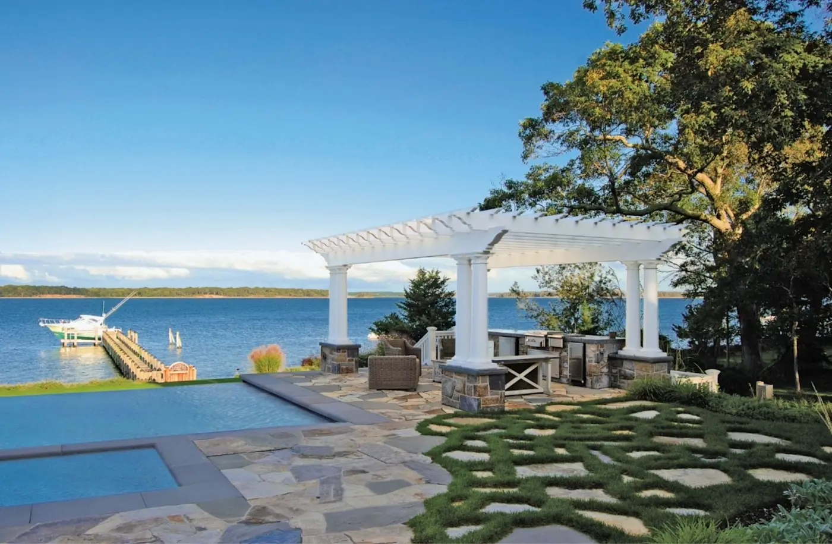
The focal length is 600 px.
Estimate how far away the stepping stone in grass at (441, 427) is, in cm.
715.6
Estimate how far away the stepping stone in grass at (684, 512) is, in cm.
416.4
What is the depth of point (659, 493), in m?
4.609
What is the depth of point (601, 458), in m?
5.727
